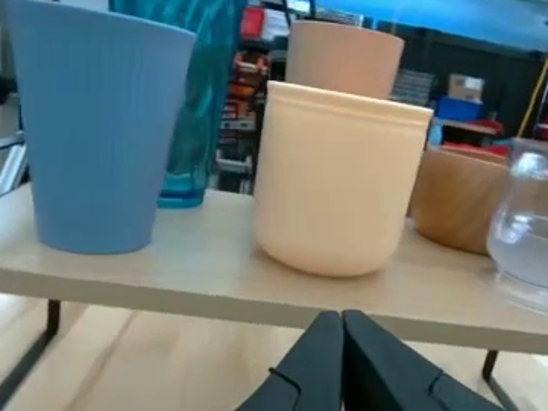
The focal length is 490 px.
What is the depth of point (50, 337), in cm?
41.6
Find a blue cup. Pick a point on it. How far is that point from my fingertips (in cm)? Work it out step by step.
Where the fingertips would meet: pixel (337, 330), depth ≈ 10.9 cm
Blue cup: pixel (100, 61), depth ≈ 19.6 cm
Ahead = object depth - fingertip depth = 19.6 - 10.9 = 8.7 cm
Right of the fingertips ≈ -8.7 cm
Down from the fingertips ≈ -9.3 cm
Distance = sqrt(ahead^2 + right^2 + down^2) = sqrt(8.7^2 + (-8.7)^2 + (-9.3)^2) = 15.4 cm
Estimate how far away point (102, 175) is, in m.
0.218
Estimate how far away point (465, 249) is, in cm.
34.1
